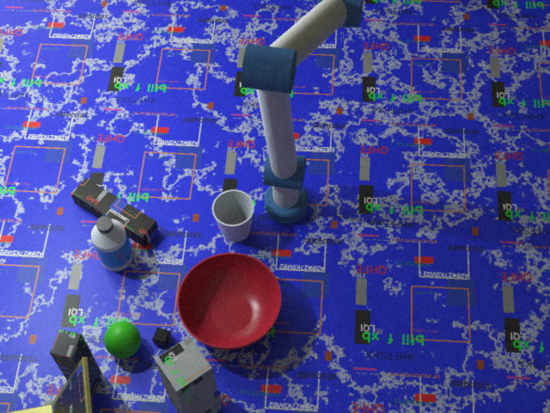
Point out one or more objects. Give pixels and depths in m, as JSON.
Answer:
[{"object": "box", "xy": [116, 210], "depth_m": 1.854}]

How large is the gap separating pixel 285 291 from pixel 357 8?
0.570 metres

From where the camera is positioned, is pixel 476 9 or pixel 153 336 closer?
pixel 153 336

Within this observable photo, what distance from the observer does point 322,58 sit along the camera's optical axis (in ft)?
6.830

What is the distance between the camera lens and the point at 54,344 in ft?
5.120

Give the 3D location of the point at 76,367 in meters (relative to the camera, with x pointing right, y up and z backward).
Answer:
(-0.330, -0.267, -1.567)

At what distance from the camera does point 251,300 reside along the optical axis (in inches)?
70.35

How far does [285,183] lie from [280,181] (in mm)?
10

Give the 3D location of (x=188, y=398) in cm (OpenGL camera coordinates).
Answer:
(-14.2, -31.6, -155.4)

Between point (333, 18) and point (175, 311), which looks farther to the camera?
point (175, 311)

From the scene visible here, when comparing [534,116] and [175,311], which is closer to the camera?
[175,311]

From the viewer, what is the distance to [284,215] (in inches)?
72.69

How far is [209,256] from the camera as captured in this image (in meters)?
1.842

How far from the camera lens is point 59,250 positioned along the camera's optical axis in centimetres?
185.8

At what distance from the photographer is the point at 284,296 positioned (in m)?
1.795

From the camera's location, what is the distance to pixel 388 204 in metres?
1.891

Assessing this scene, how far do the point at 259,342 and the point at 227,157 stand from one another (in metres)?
0.417

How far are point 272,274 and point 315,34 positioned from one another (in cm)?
49.4
